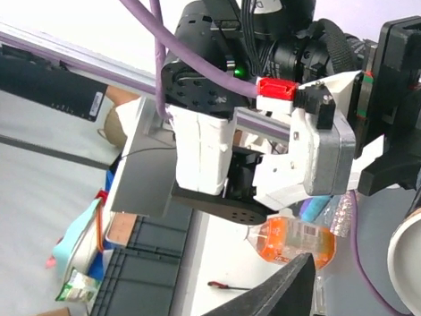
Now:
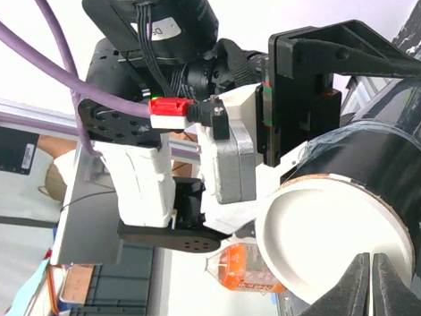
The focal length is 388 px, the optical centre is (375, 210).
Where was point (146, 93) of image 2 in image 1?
[230, 64]
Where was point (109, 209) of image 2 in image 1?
[163, 165]
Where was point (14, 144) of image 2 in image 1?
[87, 92]
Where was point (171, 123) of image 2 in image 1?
moved
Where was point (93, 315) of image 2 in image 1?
[133, 258]
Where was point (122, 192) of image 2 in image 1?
[182, 156]
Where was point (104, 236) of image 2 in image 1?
[155, 191]
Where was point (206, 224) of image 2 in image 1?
[256, 197]
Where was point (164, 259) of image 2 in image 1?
[203, 216]
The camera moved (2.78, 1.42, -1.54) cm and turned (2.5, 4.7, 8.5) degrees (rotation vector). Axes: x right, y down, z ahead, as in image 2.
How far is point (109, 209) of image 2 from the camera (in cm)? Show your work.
In image 1: (163, 165)
Lens distortion: small
Without the rotation = (163, 165) rotated by (-2.5, -4.7, -8.5) degrees = (117, 216)
Disparity in x = 117 - 109 = 8 px, too small to triangulate
Depth by eye ~ 83.6 cm
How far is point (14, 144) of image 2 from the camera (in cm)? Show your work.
In image 1: (87, 92)
Lens distortion: too large to triangulate
Depth by eye ~ 71.2 cm
